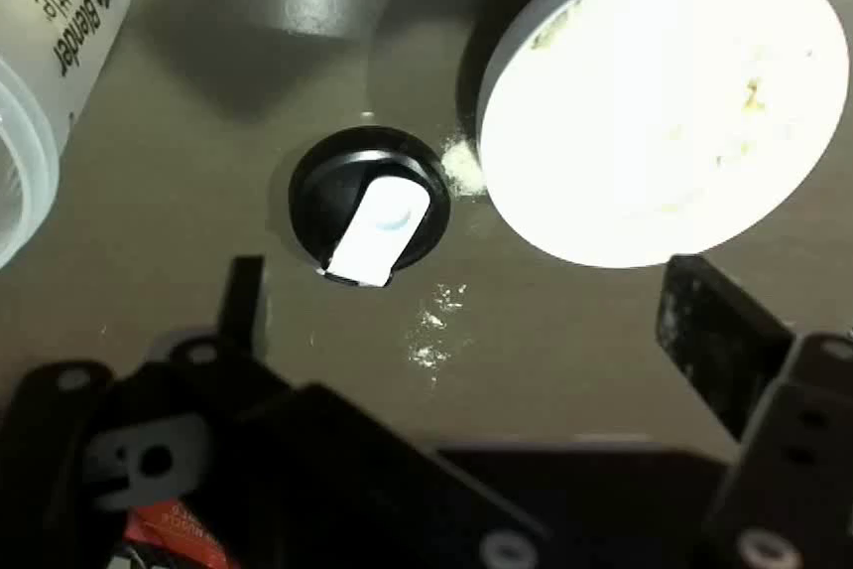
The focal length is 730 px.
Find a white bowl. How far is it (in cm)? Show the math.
Position in the image: (666, 80)
Edge pixels: (479, 148), (846, 50)
Span in the image = √((846 - 479)² + (148 - 50)²) = 380 px
Physical span ≈ 16.4 cm
Distance from the camera = focal length × physical span / span in the image = 730 × 16.4 / 380 = 31.5 cm
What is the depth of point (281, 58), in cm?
38.9
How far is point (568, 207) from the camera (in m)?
0.382
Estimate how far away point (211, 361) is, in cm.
11.5
